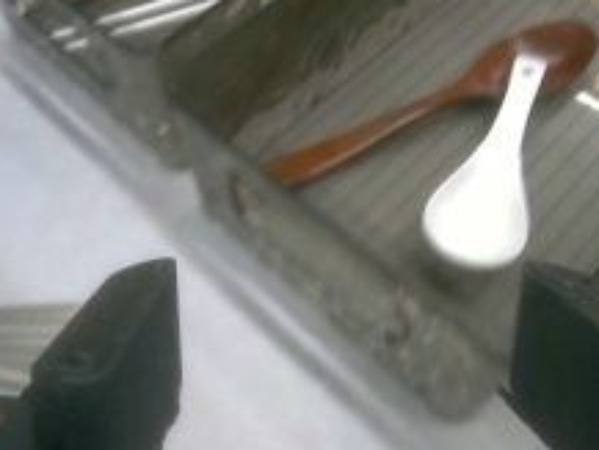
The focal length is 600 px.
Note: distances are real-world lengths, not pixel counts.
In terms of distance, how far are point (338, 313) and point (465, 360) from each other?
2.72 inches

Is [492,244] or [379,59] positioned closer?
[492,244]

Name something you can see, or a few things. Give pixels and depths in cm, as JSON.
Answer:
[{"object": "white spoon", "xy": [489, 189], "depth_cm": 26.0}, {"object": "brown spoon", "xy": [489, 73], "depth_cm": 29.3}]

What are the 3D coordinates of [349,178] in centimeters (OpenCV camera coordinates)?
(2.3, -2.2, 28.3)

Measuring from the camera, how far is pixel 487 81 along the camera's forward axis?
291mm

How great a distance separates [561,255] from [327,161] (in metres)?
0.11

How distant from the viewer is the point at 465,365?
17.5 centimetres

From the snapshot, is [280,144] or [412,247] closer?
[412,247]

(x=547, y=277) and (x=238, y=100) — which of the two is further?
(x=238, y=100)

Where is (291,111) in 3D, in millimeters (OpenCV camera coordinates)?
(-4, -56, 303)

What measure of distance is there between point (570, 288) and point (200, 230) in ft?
0.67

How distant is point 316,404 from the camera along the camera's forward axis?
0.759 ft

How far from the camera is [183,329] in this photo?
248 millimetres

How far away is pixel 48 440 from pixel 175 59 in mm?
188

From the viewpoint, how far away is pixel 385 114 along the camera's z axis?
288 millimetres

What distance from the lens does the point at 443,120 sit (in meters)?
0.30

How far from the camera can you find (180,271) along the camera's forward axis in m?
0.26

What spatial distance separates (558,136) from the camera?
0.960 ft
